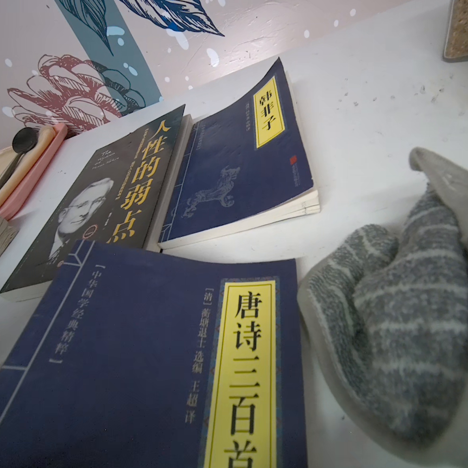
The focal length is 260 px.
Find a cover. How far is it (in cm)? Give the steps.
Position in the image: (150, 375)
Opposite edges: (8, 357), (300, 357)
Span in pixels = 300 - 8 = 292 px
Real span: about 11.0 cm
Distance from the camera = focal length * real span / span in pixels = 260 * 11.0 / 292 = 9.8 cm
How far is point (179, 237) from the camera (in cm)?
19.4
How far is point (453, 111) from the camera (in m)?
0.173
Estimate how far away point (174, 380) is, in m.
0.101
